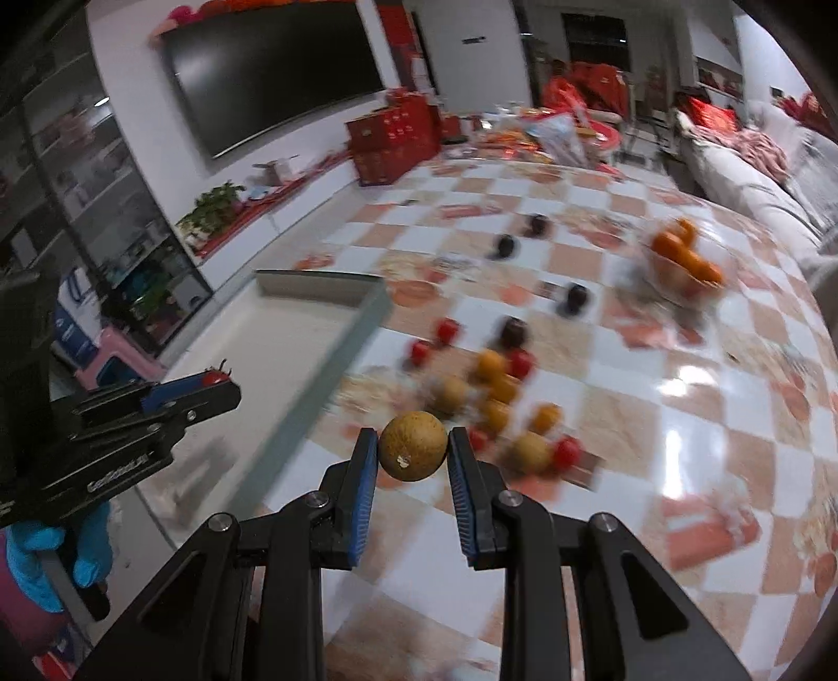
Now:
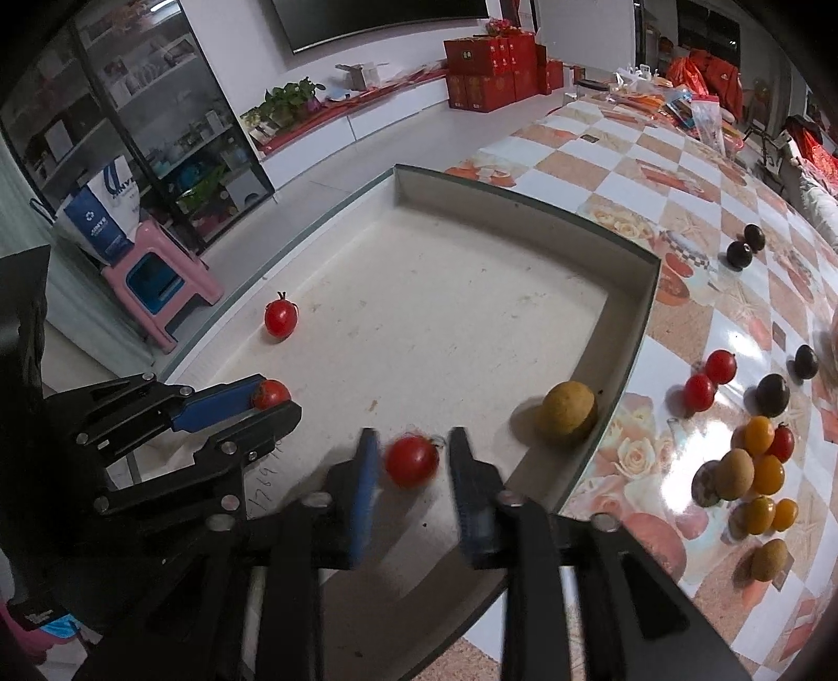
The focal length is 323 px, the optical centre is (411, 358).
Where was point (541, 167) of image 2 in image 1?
[357, 242]
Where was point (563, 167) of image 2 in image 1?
[374, 236]
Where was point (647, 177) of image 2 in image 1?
[443, 218]
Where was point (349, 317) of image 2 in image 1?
[231, 364]
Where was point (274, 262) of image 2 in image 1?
[192, 341]
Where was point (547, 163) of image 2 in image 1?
[364, 237]
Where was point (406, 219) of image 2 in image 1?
[268, 303]
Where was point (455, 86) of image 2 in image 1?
[361, 164]
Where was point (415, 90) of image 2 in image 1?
[325, 176]
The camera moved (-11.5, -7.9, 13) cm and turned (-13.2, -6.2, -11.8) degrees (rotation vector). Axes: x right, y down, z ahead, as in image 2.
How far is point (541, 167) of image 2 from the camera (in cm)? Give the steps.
In image 1: (357, 242)
Lens distortion: too large to triangulate
Depth by eye ≈ 25.5 cm
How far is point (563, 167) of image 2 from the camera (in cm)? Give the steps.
In image 1: (374, 236)
Lens distortion: too large to triangulate
Depth by eye ≈ 25.1 cm
